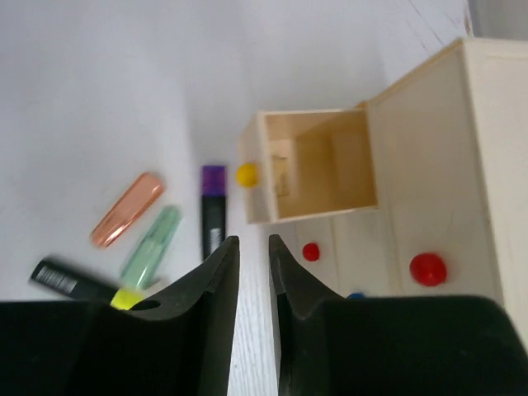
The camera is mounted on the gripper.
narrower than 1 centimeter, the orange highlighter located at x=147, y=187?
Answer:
Nope.
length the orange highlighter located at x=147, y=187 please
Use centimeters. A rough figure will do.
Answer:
~9 centimeters.
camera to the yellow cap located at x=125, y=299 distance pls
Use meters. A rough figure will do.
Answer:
~0.31 meters.
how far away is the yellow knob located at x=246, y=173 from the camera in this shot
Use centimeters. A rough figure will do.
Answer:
~24 centimeters.
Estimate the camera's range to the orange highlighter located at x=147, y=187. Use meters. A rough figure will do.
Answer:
~0.32 meters.
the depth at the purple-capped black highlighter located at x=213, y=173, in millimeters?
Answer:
~339 millimeters.
